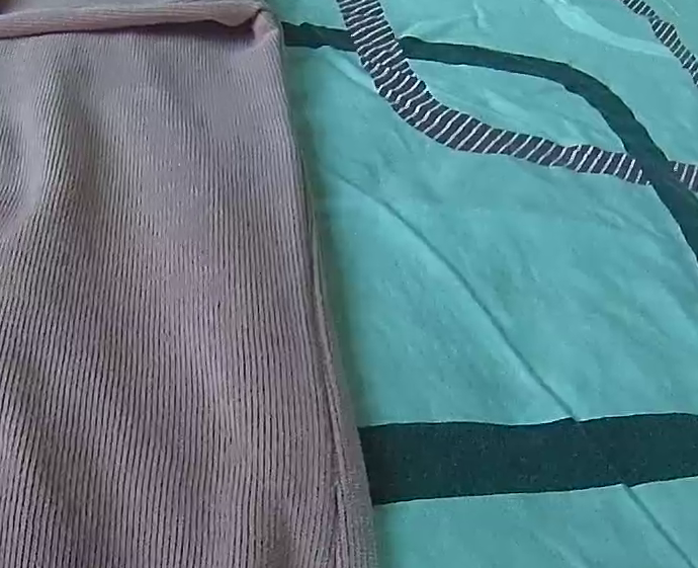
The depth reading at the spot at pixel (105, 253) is 21.2 cm.
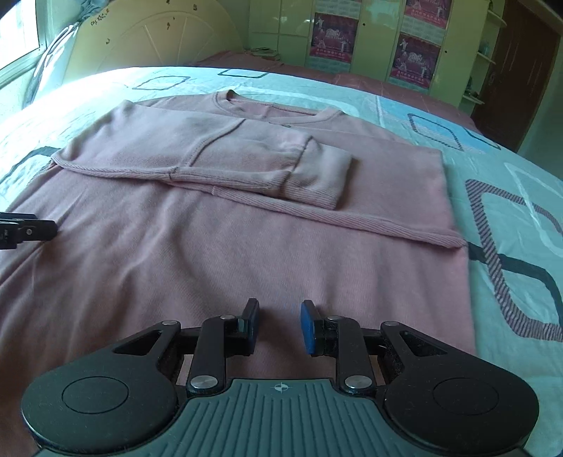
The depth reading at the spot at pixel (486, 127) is 207.3 cm.
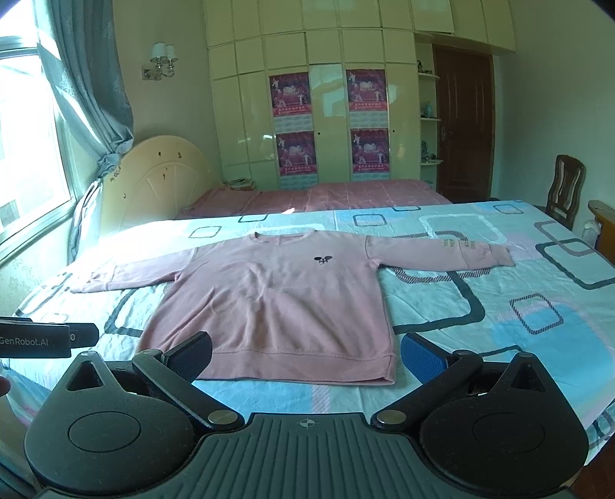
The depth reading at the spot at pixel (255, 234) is 87.5 cm.
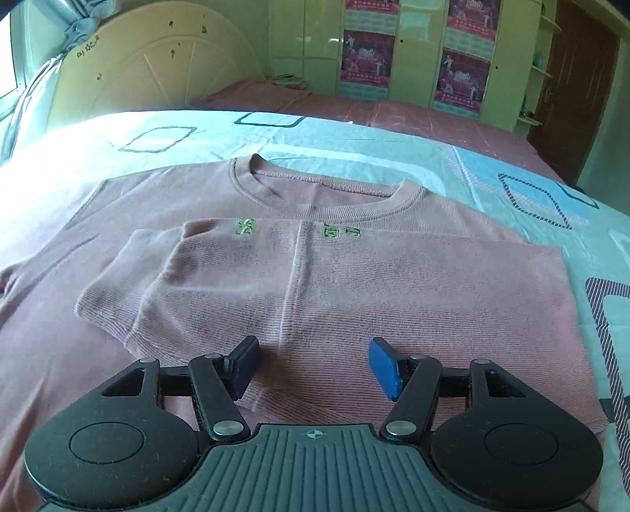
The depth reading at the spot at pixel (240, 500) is 3.7 cm.
